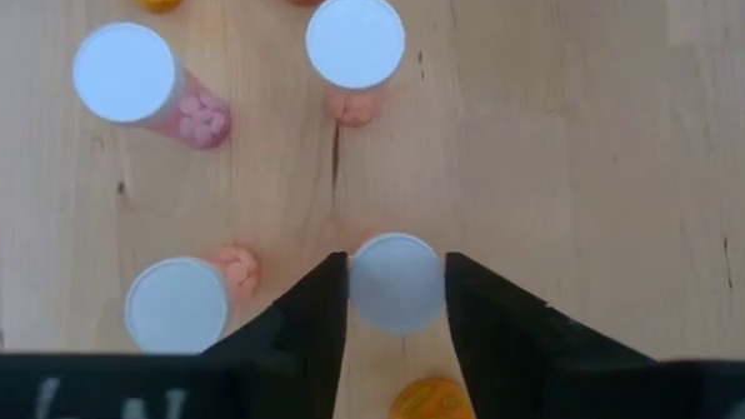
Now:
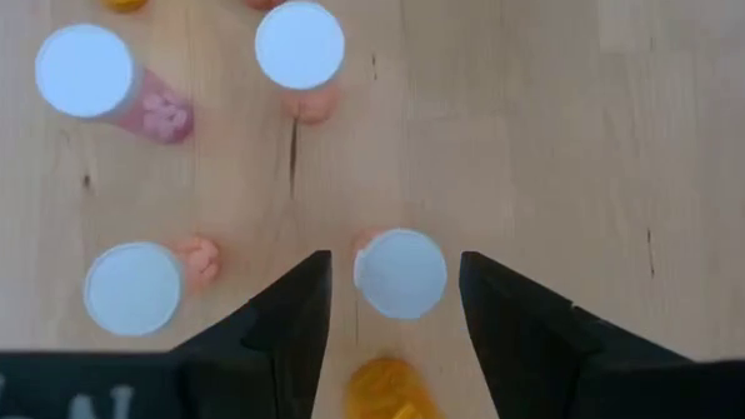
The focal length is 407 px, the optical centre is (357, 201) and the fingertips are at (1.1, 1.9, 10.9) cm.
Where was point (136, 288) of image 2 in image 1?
[180, 306]
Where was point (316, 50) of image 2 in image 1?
[374, 45]
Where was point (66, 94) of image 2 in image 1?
[106, 98]
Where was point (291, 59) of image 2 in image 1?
[347, 55]
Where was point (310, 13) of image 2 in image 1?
[368, 4]
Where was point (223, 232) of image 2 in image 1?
[261, 242]
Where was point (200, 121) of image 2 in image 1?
[237, 125]
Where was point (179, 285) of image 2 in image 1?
[226, 302]
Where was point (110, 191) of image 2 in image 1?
[146, 199]
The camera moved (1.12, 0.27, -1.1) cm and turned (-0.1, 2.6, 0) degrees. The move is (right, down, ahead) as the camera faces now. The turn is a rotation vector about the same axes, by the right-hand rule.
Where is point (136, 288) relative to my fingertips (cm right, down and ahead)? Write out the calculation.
In image 1: (180, 306)
Lens distortion: small
Corrected for the turn = (180, 306) rotated by (0.1, -2.6, 0) degrees = (158, 307)
Disparity in x = 158 − 136 = 22 px
Pixels from centre = 158 − 357 = -199 px
Depth = (focal length × move right − pixels from centre × move ahead) / disparity = (407 × 1.12 − (-199) × (-1.1)) / 22 = (455.84 − 218.9) / 22 = 236.94 / 22 = 10.8 cm
Right of the camera = (x − centre x) × depth / focal length = (136 − 357) × 10.8 / 407 = -5.9 cm
Down from the camera = (y − centre y) × depth / focal length = (288 − 201) × 10.8 / 407 = 2.3 cm
From the fingertips = (right, down, depth) − fingertips = (-5.9, 2.3, 10.8) − (1.1, 1.9, 10.9) = (-7.0, 0.4, -0.1) cm
If I closed now, would that point be between the fingertips? no
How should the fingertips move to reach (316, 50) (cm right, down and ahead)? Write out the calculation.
In image 1: (374, 45)
Lens distortion: small
Corrected for the turn = (374, 45) rotated by (0.1, -2.6, 0) degrees = (356, 44)
Disparity in x = 356 − 316 = 40 px
Pixels from centre = 356 − 357 = -1 px
Depth = (focal length × move right − pixels from centre × move ahead) / disparity = (407 × 1.12 − (-1) × (-1.1)) / 40 = (455.84 − 1.1) / 40 = 454.74 / 40 = 11.4 cm
Right of the camera = (x − centre x) × depth / focal length = (316 − 357) × 11.4 / 407 = -1.1 cm
Down from the camera = (y − centre y) × depth / focal length = (50 − 201) × 11.4 / 407 = -4.2 cm
From the fingertips = (right, down, depth) − fingertips = (-1.1, -4.2, 11.4) − (1.1, 1.9, 10.9) = (-2.2, -6.1, 0.5) cm
If I closed now, would that point be between the fingertips? no
